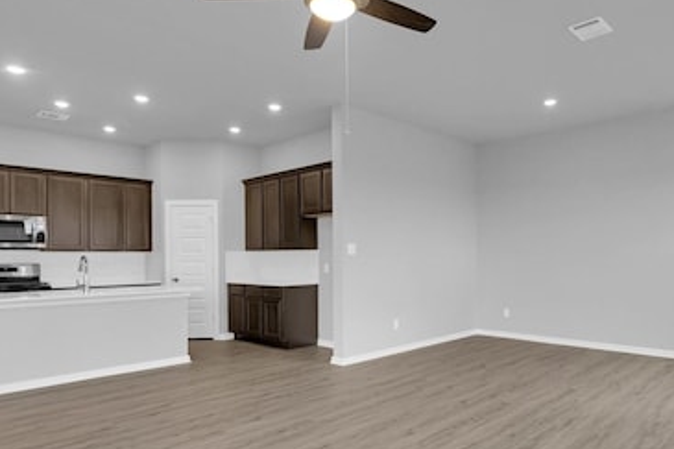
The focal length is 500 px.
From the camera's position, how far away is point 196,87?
525 centimetres

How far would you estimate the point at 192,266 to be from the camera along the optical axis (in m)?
7.49

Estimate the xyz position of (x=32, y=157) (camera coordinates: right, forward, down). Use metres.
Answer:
(-3.95, 7.00, -0.85)

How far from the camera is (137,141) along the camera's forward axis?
25.1ft

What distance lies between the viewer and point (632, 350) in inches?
219

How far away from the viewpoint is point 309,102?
564 centimetres

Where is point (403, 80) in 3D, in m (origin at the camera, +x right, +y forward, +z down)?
(0.67, 4.84, -1.38)

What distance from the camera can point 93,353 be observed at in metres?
5.21

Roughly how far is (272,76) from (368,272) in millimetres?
2356

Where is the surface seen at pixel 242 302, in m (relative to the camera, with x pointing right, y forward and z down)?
(-1.31, 7.23, 1.13)

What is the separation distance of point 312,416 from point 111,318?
2705 mm

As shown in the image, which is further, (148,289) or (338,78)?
(148,289)

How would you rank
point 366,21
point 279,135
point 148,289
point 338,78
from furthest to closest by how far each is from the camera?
point 279,135, point 148,289, point 338,78, point 366,21

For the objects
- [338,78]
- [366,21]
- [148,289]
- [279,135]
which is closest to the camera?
[366,21]

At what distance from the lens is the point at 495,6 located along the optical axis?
11.0 ft

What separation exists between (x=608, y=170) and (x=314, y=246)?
12.8ft

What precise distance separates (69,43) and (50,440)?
9.79 ft

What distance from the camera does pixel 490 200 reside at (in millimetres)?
7219

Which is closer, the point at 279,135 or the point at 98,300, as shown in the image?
the point at 98,300

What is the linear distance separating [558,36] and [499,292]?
4.11 metres

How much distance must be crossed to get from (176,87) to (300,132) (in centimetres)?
209

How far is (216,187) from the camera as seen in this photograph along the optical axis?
7.59 meters
